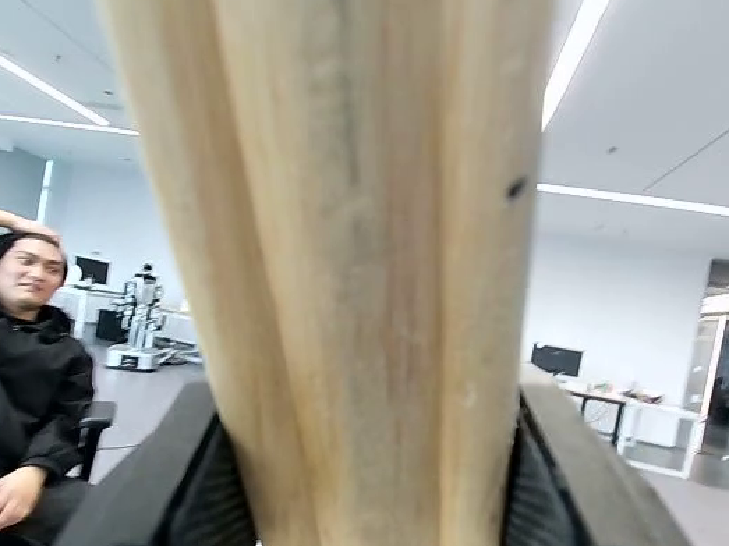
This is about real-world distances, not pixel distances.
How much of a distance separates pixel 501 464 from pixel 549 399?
0.015 meters

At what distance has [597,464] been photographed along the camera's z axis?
0.056 meters

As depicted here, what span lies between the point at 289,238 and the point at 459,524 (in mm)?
54

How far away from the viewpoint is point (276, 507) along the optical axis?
0.069 meters

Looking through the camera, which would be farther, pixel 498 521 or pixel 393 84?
pixel 498 521

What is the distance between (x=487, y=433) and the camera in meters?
0.061

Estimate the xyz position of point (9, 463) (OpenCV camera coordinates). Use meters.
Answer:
(-0.812, 0.433, 0.925)

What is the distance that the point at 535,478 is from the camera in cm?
5.8

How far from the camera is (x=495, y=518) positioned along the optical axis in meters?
0.067

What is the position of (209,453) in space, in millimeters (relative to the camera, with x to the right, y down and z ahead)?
(-23, 27, 61)

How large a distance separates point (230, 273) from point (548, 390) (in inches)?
2.24

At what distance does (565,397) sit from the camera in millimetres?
71

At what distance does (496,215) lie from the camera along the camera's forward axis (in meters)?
0.050

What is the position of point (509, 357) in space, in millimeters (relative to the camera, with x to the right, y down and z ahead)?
(20, 12, 57)

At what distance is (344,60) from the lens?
0.045 meters

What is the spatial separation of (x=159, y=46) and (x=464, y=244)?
3.9cm

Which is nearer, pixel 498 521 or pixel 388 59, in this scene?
pixel 388 59

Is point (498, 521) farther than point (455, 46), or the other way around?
point (498, 521)

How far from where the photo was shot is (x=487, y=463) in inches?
2.46

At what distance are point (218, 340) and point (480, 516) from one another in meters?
0.051

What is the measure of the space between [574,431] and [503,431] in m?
0.012
